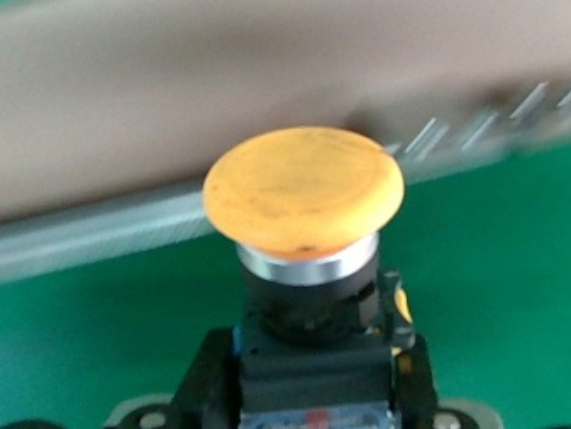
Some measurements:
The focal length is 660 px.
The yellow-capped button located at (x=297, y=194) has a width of 4 cm.
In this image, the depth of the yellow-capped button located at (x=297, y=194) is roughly 13 cm.
